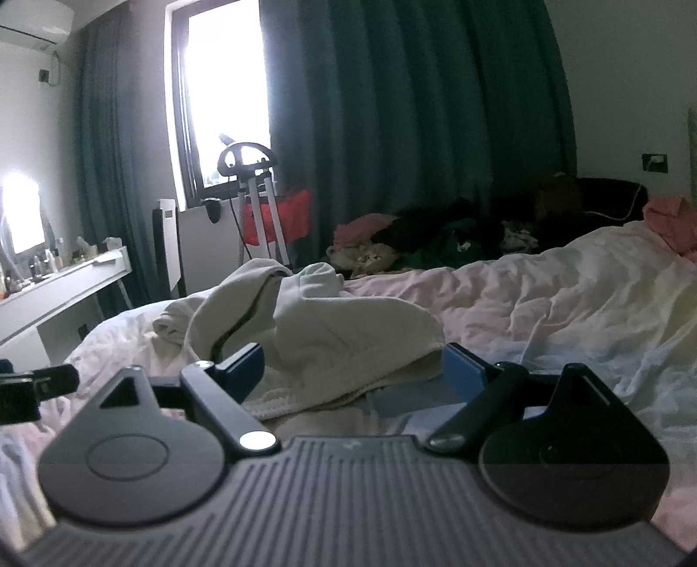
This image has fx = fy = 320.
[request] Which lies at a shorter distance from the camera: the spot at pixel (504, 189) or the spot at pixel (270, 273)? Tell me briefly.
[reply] The spot at pixel (270, 273).
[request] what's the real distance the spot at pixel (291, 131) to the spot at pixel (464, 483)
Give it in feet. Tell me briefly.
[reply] Estimated: 5.1 ft.
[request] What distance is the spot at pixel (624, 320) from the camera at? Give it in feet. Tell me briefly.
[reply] Close to 1.2 ft.
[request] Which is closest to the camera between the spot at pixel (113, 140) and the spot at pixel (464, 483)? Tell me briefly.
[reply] Going with the spot at pixel (464, 483).
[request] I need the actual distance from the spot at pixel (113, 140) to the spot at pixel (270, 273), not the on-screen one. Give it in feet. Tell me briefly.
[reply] Estimated: 6.4 ft.
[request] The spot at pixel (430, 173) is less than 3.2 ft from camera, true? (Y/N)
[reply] N
